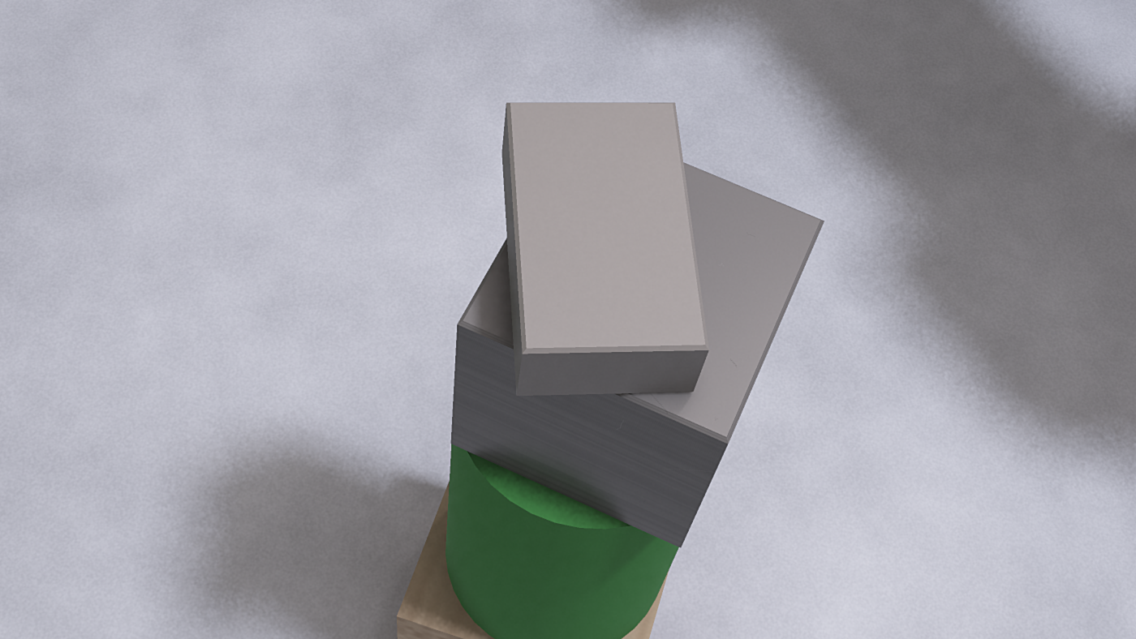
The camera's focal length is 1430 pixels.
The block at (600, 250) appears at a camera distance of 190 millimeters.
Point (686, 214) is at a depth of 194 millimeters.
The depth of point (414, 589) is 294 millimeters.
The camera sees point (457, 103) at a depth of 420 millimeters.
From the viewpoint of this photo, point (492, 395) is 211 millimeters away.
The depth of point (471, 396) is 214 millimeters.
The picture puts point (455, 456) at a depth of 244 millimeters.
